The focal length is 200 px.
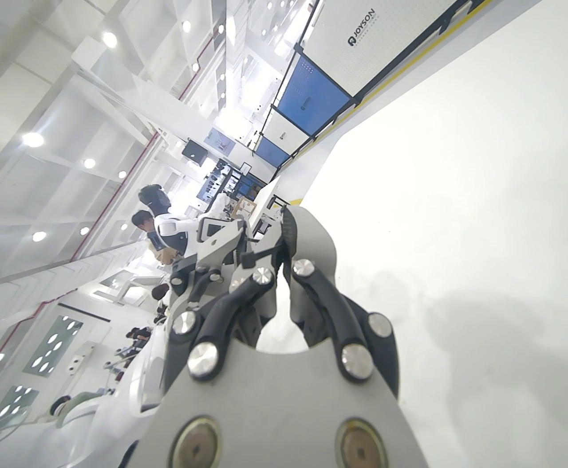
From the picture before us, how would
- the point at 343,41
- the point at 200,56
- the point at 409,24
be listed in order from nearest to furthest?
the point at 409,24 < the point at 343,41 < the point at 200,56

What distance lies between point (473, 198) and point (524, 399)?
0.478 ft

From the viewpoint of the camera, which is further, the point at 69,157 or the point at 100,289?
the point at 100,289

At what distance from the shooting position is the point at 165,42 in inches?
132.15

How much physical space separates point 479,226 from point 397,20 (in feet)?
8.59

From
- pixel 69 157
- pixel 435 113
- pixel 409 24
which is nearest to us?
pixel 435 113

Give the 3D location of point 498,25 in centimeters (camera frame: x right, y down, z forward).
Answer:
(128.8, -124.2, 124.7)

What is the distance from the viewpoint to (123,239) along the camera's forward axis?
14.713 ft

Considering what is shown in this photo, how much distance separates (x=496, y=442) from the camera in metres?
0.10

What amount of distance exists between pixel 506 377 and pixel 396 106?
1.438ft

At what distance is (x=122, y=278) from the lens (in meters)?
4.33

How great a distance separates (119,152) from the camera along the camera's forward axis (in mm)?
3836

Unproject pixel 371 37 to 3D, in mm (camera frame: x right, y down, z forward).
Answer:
(771, -1879, 2034)

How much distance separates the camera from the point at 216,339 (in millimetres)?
63

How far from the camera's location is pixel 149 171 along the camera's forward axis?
173.90 inches

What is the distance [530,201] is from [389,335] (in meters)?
0.17

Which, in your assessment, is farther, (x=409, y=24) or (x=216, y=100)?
(x=216, y=100)

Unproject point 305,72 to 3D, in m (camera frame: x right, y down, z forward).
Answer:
(0.120, -2.003, 2.681)

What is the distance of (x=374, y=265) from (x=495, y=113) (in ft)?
0.68

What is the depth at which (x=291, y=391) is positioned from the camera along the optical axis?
0.174ft

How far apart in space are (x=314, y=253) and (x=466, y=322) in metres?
0.13

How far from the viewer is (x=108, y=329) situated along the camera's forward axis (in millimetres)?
4079

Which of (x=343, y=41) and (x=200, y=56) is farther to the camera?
(x=200, y=56)
